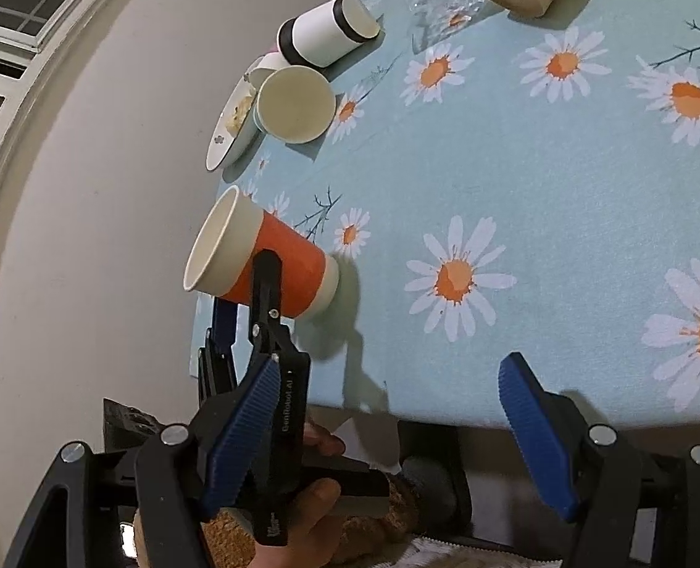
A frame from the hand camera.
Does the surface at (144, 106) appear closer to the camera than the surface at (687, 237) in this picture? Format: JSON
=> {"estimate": false}
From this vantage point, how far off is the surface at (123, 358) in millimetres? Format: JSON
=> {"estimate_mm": 683}
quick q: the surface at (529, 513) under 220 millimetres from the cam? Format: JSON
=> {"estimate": false}
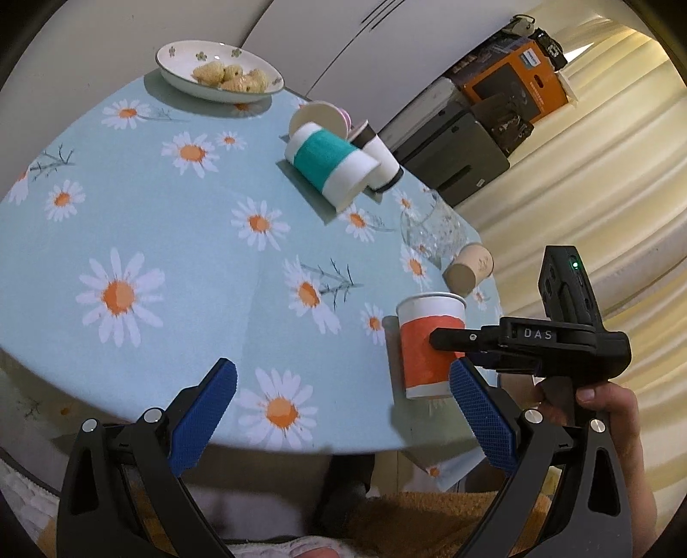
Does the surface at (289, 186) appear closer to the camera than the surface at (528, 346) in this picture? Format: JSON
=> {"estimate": false}
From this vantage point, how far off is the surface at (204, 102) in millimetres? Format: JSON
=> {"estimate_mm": 235}
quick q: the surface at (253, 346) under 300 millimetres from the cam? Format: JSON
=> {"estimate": true}
